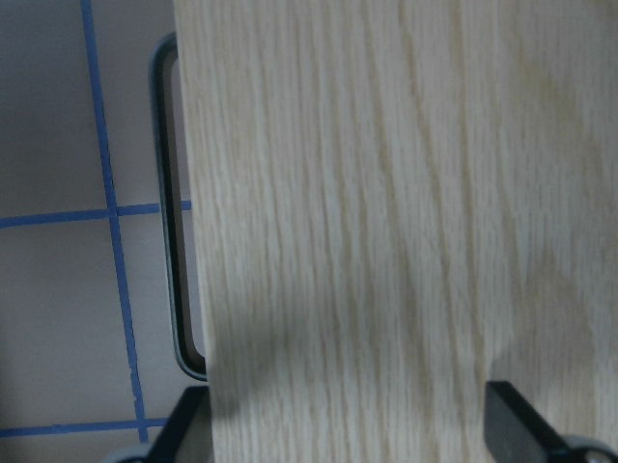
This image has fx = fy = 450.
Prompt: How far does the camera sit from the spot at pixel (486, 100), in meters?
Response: 0.138

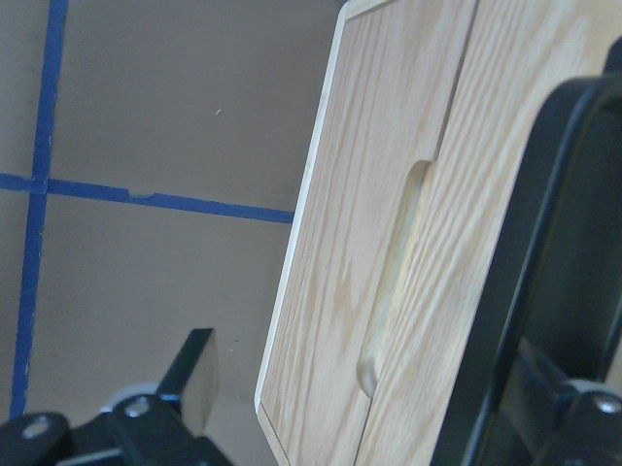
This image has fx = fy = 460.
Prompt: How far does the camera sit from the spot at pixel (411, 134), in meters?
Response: 0.230

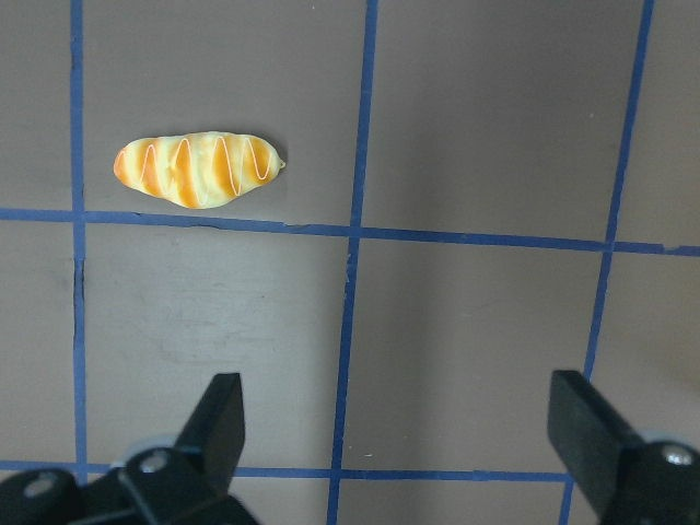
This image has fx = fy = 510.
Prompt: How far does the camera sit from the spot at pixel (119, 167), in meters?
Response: 0.424

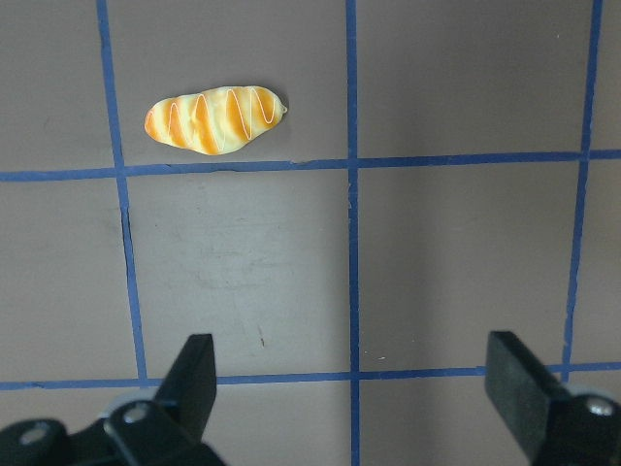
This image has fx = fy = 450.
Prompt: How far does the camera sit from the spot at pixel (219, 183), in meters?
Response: 0.468

